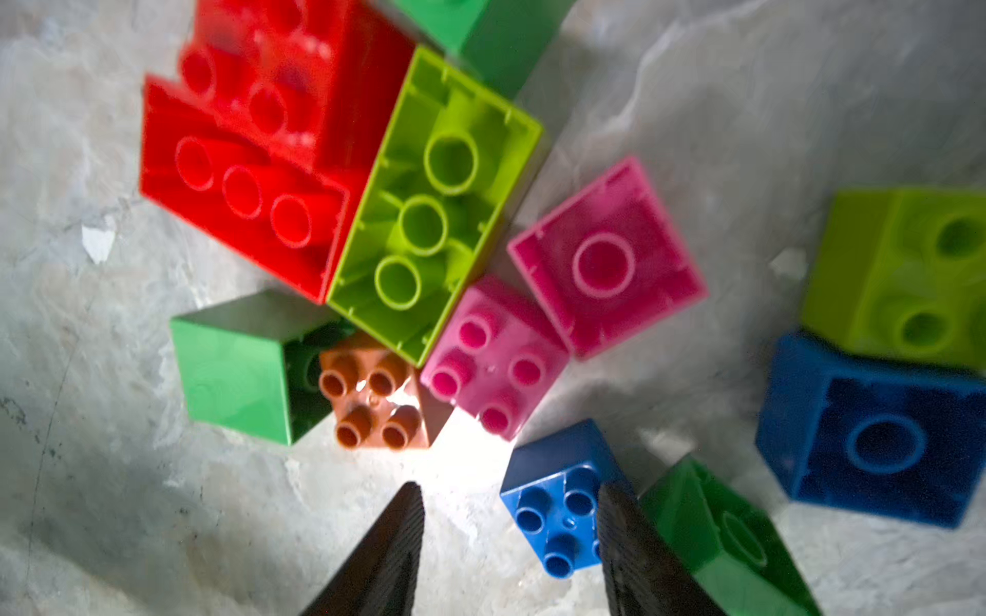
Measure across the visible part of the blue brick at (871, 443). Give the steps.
Actual size ~ 3.3 cm
Edges: (856, 510), (890, 362)
Size in the image = sqrt((890 - 856)**2 + (510 - 362)**2) = 152 px
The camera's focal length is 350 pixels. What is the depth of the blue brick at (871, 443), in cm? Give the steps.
Depth = focal length * actual size / size in the image = 350 * 3.3 / 152 = 7.6 cm
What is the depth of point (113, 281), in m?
0.146
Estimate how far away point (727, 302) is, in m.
0.097
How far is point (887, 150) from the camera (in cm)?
8.1
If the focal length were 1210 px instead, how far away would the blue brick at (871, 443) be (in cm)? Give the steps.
Depth = focal length * actual size / size in the image = 1210 * 3.3 / 152 = 26.3 cm
